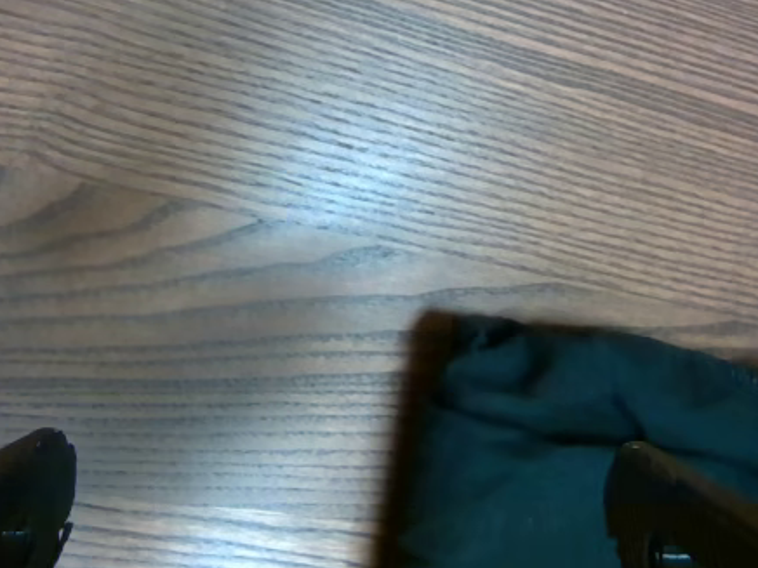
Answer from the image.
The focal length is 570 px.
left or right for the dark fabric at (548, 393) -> Right.
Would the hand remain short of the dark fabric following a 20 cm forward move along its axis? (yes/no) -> No.
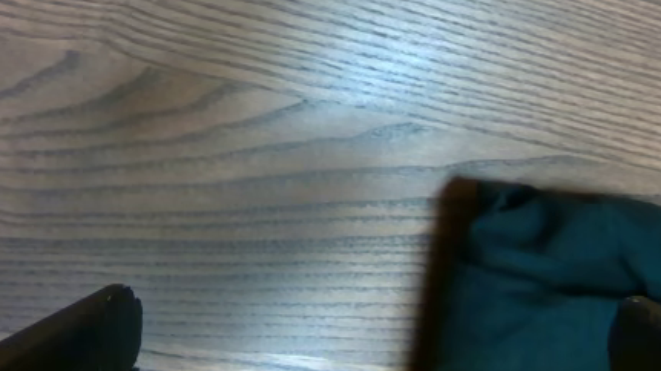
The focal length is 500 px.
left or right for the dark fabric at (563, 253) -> Right.
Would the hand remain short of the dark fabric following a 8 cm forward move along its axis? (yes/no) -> Yes.
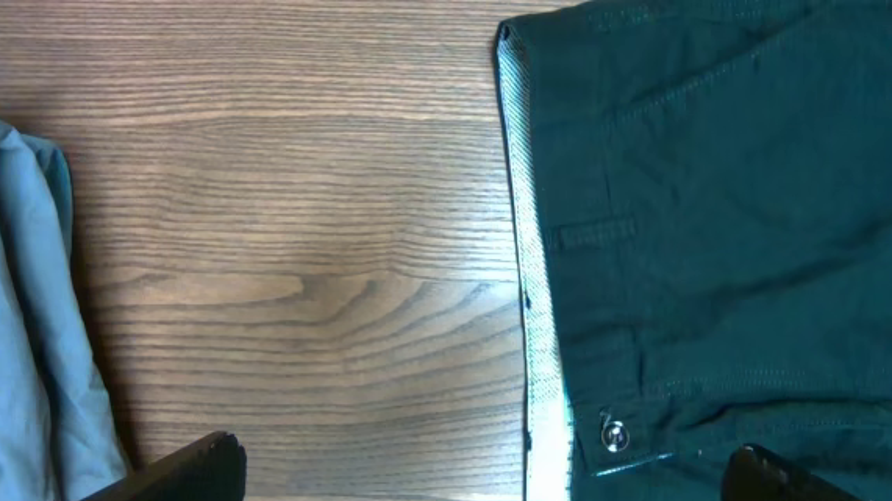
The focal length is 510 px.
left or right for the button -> Right.
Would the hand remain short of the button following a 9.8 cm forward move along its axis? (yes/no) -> Yes.
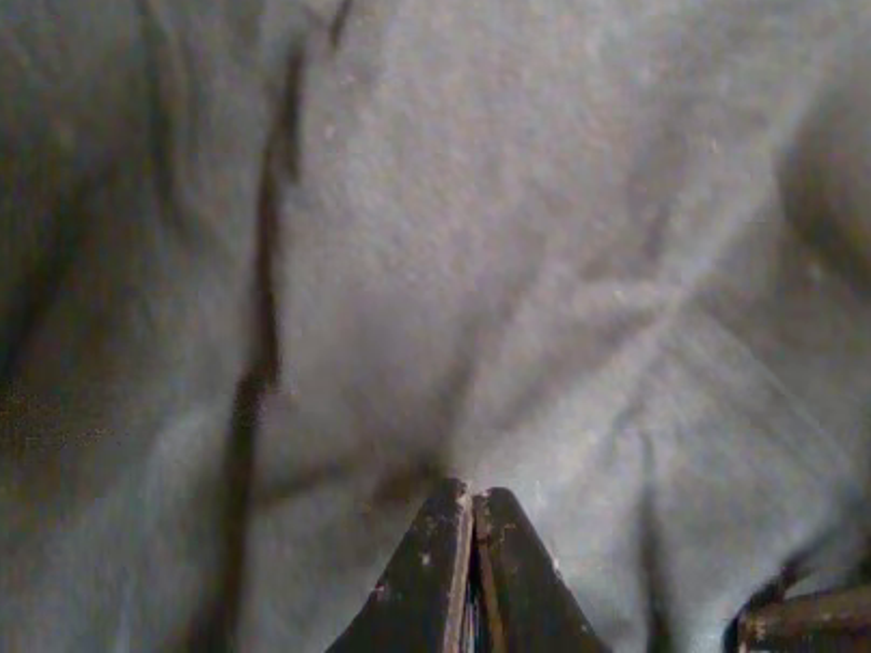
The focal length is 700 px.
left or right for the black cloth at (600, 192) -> Right.
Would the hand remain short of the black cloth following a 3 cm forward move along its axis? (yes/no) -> Yes.
